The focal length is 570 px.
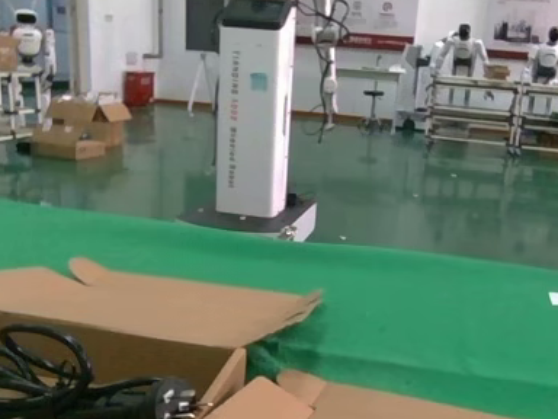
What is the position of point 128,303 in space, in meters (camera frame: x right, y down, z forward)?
(-0.152, 0.096, 0.603)

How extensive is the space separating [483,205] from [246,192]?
203.3 cm

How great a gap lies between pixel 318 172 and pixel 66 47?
11.356 feet

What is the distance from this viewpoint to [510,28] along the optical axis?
5.870 m

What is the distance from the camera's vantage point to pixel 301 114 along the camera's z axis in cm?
633.7

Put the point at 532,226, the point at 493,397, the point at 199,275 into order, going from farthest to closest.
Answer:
1. the point at 532,226
2. the point at 199,275
3. the point at 493,397

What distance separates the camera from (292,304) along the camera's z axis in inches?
23.96

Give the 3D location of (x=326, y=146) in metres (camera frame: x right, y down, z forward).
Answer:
(0.467, -0.614, 5.550)

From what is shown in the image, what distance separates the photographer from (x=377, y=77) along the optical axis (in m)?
6.278

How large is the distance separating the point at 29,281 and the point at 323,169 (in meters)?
4.185

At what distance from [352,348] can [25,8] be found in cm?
624.5

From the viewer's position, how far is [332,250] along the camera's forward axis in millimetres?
791

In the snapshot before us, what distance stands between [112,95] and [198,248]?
6.431 m

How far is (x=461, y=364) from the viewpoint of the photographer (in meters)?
0.520

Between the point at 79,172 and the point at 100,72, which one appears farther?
the point at 100,72

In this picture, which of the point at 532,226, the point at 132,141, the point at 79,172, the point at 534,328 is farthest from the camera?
the point at 132,141

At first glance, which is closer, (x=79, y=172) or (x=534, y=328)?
(x=534, y=328)

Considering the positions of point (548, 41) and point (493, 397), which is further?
point (548, 41)

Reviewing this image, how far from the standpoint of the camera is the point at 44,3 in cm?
611.1

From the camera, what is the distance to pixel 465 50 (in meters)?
5.748

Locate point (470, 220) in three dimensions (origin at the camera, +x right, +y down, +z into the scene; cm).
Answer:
(124.8, 7.1, 361.0)

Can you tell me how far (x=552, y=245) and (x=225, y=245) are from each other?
294.7 centimetres

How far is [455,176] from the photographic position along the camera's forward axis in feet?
15.297
